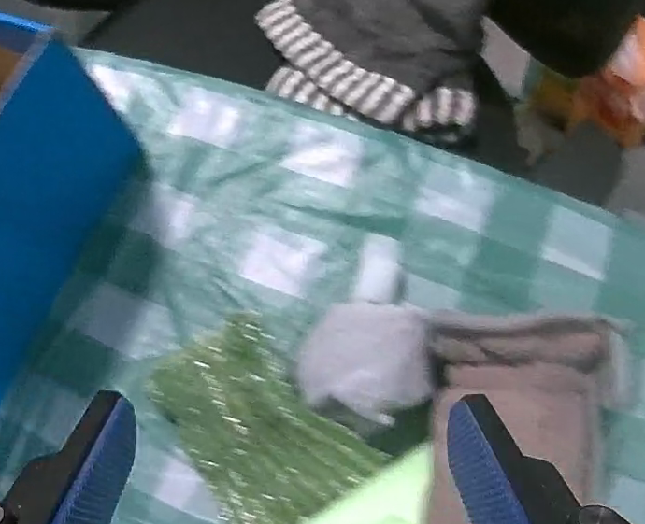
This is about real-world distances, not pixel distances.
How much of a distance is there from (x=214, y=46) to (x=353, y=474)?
0.50 metres

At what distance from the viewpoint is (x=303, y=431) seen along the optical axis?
228mm

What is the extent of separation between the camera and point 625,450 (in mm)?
250

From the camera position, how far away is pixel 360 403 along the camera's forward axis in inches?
8.69

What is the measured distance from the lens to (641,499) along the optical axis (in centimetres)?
24.2

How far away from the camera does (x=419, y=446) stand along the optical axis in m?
0.26

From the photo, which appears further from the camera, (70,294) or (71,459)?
(70,294)

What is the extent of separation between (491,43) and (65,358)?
0.91m

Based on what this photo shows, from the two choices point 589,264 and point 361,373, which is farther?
point 589,264

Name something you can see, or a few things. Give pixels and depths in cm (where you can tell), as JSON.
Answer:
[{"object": "grey sock", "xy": [361, 363], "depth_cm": 22.8}, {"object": "brown garment", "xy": [510, 402]}, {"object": "green knitted cloth", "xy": [257, 419], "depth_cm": 23.5}]

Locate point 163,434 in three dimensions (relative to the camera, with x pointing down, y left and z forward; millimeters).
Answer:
(84, 77, 265)

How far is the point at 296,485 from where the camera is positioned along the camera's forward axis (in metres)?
0.24

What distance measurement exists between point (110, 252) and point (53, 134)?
0.268ft

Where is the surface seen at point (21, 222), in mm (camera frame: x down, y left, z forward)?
(-17, 133, 231)

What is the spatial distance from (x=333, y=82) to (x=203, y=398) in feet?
1.26

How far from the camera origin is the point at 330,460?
233mm

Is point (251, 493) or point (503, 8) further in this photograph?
point (503, 8)

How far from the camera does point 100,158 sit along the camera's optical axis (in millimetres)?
271
